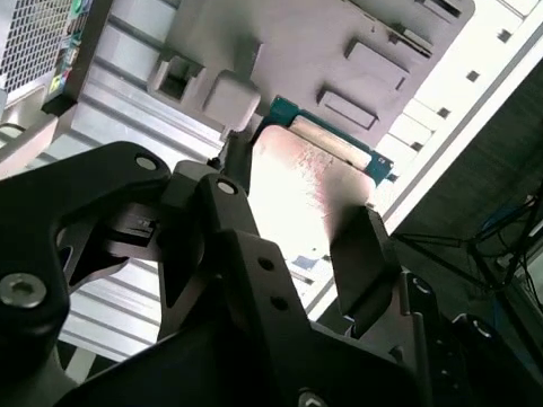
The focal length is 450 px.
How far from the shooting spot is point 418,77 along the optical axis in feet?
1.318

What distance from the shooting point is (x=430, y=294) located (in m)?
0.118

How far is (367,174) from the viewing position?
0.490 feet

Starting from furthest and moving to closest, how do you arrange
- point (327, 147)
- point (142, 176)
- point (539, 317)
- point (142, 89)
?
point (539, 317) > point (142, 89) > point (327, 147) > point (142, 176)

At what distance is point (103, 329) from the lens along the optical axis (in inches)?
22.81

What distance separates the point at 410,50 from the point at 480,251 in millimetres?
1212

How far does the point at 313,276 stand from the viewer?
526mm

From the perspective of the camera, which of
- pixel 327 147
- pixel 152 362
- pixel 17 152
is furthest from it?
pixel 17 152

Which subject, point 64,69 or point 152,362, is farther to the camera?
point 64,69

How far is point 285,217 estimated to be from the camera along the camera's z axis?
0.508 feet

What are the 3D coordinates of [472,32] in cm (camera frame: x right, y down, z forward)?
(17.3, -14.8, 39.0)

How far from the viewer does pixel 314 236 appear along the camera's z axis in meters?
0.159

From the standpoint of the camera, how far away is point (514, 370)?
0.103 meters

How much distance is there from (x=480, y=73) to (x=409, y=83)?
6.7cm

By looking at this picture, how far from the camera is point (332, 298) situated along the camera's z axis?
54.1 centimetres

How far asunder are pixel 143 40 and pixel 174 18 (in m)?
0.035

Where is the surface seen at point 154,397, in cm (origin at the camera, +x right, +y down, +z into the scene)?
(-1.7, 2.8, 6.3)

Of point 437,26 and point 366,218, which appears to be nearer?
point 366,218

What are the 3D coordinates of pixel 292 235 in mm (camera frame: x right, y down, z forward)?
(8, 11, 158)

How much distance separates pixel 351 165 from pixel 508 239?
4.661ft

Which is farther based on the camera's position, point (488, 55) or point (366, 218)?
point (488, 55)
